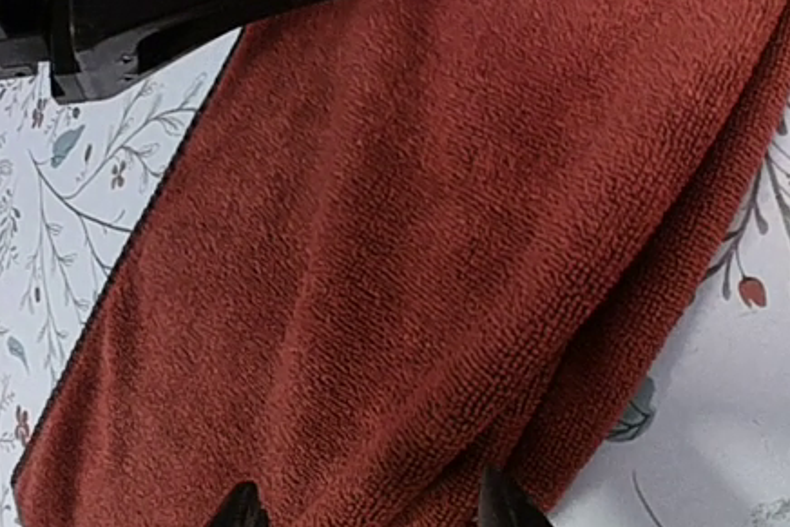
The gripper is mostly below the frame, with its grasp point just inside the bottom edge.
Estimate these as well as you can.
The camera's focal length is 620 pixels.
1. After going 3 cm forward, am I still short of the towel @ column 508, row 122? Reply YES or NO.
YES.
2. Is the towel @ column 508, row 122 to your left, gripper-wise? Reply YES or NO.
NO.
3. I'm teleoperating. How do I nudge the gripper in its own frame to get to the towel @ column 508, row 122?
Right by 2.8 cm, then up by 4.7 cm, then forward by 5.4 cm.
